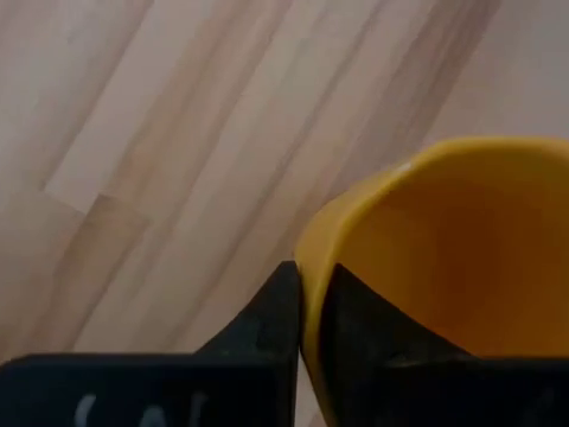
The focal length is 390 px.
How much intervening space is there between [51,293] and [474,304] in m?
0.181

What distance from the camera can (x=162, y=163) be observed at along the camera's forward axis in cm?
17.7

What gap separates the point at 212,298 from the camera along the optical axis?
0.177m

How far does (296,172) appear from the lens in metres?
0.181

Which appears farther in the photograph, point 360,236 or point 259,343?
point 360,236

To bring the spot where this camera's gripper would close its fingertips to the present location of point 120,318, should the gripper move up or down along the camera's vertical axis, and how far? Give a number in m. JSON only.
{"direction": "down", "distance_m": 0.028}

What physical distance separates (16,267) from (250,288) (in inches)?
4.24

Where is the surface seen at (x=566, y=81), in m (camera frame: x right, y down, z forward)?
(0.139, -0.065, 0.190)

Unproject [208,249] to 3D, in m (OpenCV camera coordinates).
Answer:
(-0.035, 0.017, 0.177)

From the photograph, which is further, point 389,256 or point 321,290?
point 389,256

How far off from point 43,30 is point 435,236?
200 mm

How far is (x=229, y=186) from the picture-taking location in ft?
0.587

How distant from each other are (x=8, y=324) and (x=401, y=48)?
0.736 feet

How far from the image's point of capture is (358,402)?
0.226 feet

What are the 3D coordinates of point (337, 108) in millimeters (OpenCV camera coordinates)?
(25, -50, 183)

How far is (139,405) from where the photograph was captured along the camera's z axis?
0.114 ft

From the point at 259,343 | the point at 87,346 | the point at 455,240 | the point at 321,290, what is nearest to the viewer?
the point at 259,343

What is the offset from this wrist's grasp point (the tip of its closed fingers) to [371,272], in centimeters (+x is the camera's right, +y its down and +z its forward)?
(2.9, 0.5, 5.7)

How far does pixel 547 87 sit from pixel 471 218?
0.105 m

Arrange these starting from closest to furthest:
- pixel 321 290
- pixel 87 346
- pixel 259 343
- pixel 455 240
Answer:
pixel 259 343, pixel 321 290, pixel 455 240, pixel 87 346

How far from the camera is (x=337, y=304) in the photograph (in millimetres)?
81

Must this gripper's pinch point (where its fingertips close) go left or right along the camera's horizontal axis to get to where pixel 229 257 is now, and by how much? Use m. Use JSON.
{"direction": "left", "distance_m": 0.034}

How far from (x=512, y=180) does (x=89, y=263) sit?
17.0 cm

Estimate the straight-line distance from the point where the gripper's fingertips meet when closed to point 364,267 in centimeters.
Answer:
6.2

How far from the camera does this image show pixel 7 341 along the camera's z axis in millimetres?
170

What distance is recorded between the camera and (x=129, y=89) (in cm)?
17.8
